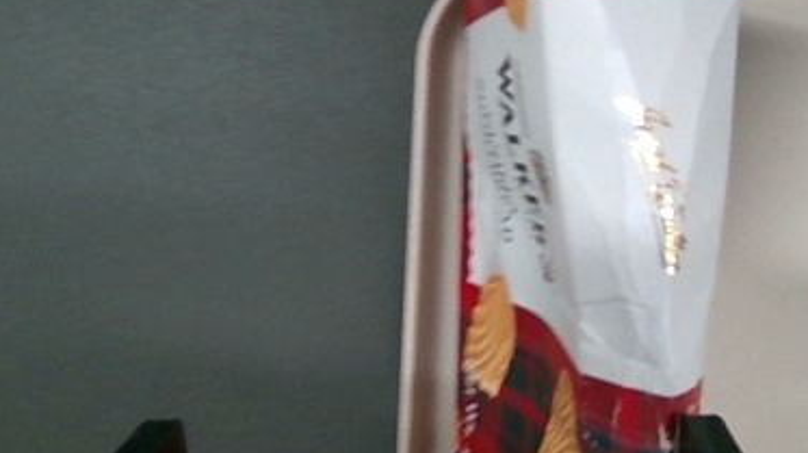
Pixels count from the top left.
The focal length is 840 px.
To aim directly at the white label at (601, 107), the end effector must shift, in its own camera frame, up.
Relative to my fingers, the white label is on my right.
The depth of the white label is 143 millimetres.
